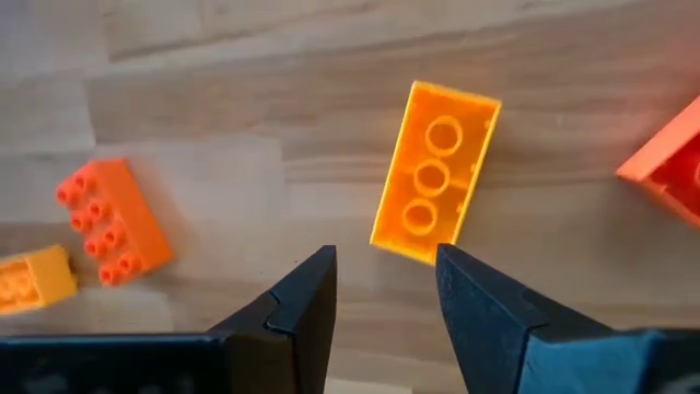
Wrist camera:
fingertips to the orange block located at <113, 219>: 0.159 metres
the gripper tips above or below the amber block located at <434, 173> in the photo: below
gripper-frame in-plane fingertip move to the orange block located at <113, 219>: left by 0.139 metres / down by 0.020 metres
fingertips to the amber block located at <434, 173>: 0.044 metres
